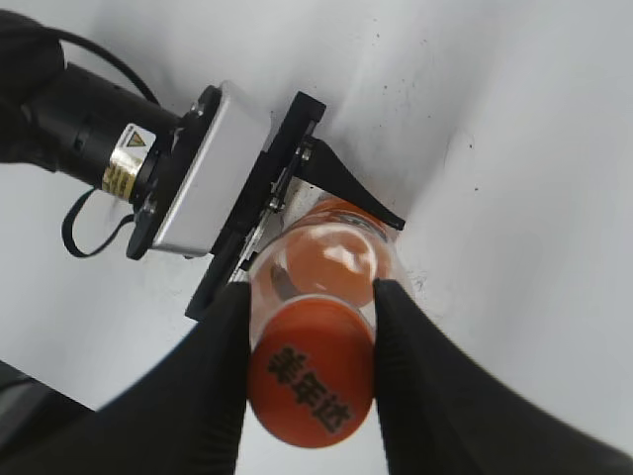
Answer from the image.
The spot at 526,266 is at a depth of 33 centimeters.
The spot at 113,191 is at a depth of 26 centimeters.
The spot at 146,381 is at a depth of 8 centimeters.
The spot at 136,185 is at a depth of 25 centimeters.
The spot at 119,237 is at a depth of 36 centimeters.
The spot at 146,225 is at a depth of 20 centimeters.
